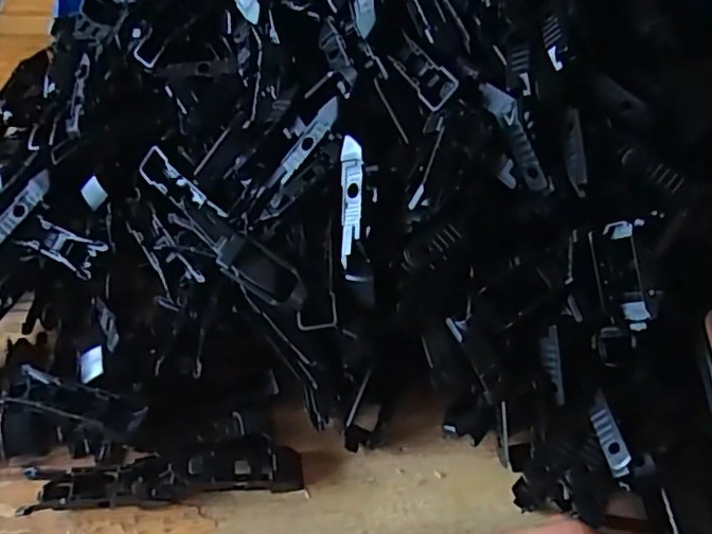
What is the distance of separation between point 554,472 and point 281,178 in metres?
0.197

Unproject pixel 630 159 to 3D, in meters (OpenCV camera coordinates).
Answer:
(0.129, -0.051, 0.297)

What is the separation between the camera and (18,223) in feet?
1.159

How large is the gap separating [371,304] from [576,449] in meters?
0.121

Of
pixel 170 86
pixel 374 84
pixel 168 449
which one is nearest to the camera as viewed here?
pixel 168 449

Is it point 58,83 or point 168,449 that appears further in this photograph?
point 58,83

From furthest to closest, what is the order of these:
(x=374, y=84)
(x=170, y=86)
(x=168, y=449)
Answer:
(x=170, y=86) > (x=374, y=84) > (x=168, y=449)

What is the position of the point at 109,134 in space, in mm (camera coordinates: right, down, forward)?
(-144, -78, 369)

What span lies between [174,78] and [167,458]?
227 mm

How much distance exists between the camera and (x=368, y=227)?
30.4 cm

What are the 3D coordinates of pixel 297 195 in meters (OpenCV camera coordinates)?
(-0.030, -0.036, 0.316)

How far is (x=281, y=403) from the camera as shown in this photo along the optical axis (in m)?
0.323

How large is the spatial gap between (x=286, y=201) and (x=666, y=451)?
0.234 m

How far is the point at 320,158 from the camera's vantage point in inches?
12.66

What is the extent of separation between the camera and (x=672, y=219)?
302 millimetres

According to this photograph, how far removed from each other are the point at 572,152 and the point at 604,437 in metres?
0.136

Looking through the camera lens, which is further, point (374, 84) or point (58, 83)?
point (58, 83)

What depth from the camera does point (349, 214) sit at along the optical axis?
306 mm

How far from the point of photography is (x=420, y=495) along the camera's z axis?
30.7 centimetres

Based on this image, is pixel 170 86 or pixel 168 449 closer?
pixel 168 449

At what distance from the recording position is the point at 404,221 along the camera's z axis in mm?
313

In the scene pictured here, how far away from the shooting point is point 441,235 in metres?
0.300

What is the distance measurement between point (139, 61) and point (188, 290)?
17.1 cm
